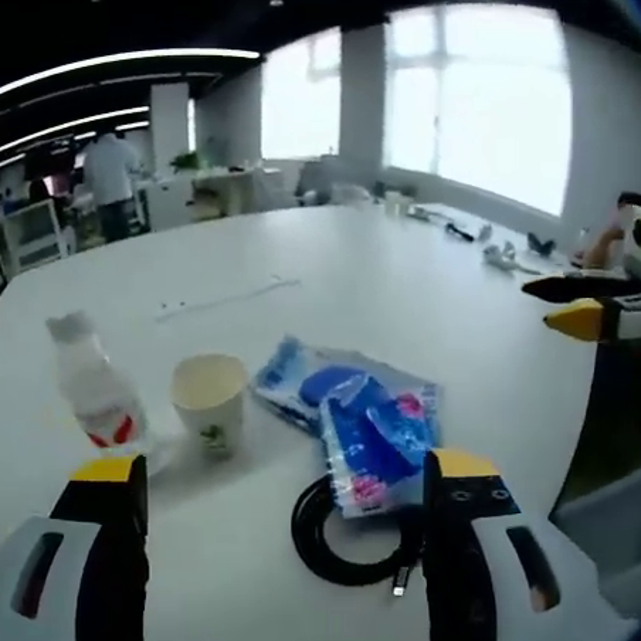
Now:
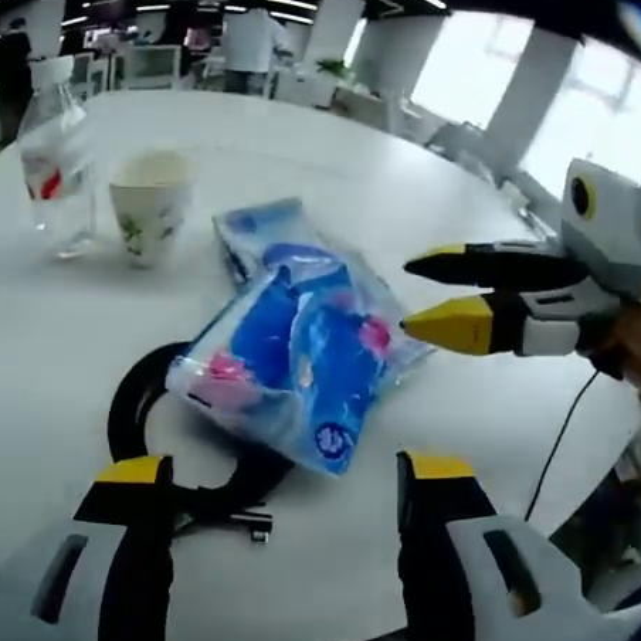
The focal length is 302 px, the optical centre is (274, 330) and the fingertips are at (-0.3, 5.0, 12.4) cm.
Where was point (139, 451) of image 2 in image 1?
[343, 565]
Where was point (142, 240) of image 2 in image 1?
[225, 437]
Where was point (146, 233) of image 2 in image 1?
[228, 431]
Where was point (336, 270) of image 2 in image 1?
[367, 380]
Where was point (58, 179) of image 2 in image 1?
[130, 422]
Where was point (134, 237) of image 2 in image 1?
[217, 438]
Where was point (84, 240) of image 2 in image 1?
[161, 453]
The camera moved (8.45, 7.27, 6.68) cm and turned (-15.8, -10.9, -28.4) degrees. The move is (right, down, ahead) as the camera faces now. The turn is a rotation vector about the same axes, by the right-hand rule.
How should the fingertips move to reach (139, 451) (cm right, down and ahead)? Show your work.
Same point in image 1: (343, 565)
Lens distortion: large, but it has little effect on this depth
With the camera's turn undone = (343, 565) rotated by (15.8, 10.9, 28.4) degrees = (300, 475)
Parallax in x = 300 - 139 = 161 px
Pixels from centre = 300 - 274 = 26 px
Depth = (focal length * move right - pixels from centre * move ahead) / parallax = (302 * 8.45 - 26 * 6.68) / 161 = (2551.9 - 173.68) / 161 = 2378.22 / 161 = 14.8 cm
Right of the camera: about -7.6 cm
Down from the camera: about 6.8 cm
From the fingertips = (right, down, depth) - fingertips = (-7.6, 6.8, 14.8) - (-0.3, 5.0, 12.4) = (-7.3, 1.8, 2.4) cm
Between the fingers? no
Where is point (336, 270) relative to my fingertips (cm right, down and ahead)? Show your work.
Same point in image 1: (367, 380)
Lens distortion: too large to triangulate
Depth: about 20.5 cm
Right of the camera: about 4.3 cm
Down from the camera: about -4.2 cm
From the fingertips = (right, down, depth) - fingertips = (4.3, -4.2, 20.5) - (-0.3, 5.0, 12.4) = (4.6, -9.2, 8.1) cm
Between the fingers? no
